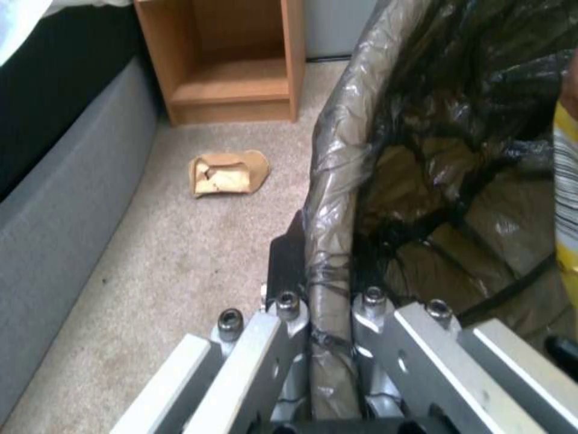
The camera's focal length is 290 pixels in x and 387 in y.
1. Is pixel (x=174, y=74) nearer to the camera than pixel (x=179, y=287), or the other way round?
Pixel (x=179, y=287).
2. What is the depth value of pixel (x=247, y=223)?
Around 69.1cm.
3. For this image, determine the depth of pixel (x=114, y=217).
Around 71.1cm.
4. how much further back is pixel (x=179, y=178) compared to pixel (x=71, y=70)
Around 20.1cm.
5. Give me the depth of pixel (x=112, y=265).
Around 65.5cm.
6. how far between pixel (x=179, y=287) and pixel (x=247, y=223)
Around 18.0cm.
